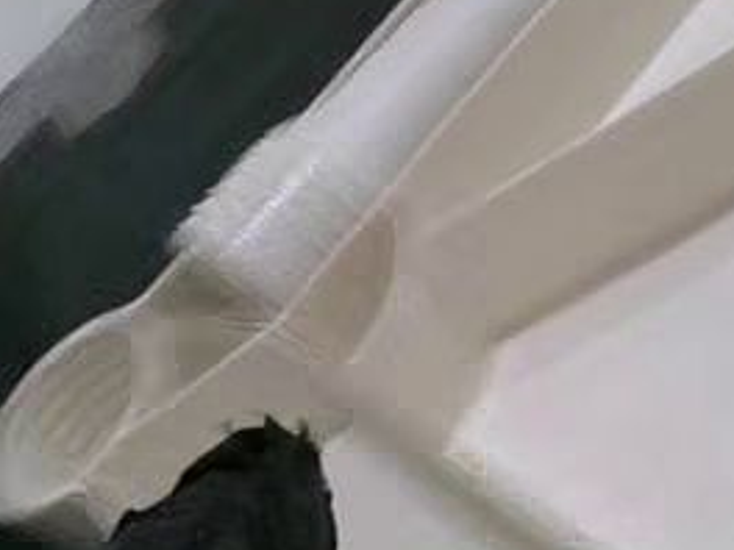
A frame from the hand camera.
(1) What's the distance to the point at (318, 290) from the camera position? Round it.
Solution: It's roughly 25 cm from the lens.
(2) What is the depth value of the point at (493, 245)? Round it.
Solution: Its depth is about 24 cm.
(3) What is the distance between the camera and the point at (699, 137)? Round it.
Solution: The camera is 23 cm from the point at (699, 137).
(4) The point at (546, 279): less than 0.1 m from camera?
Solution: No
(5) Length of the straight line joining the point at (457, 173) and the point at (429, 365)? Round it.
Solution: Around 5 cm, point to point.
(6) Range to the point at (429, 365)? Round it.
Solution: I'd say 24 cm.
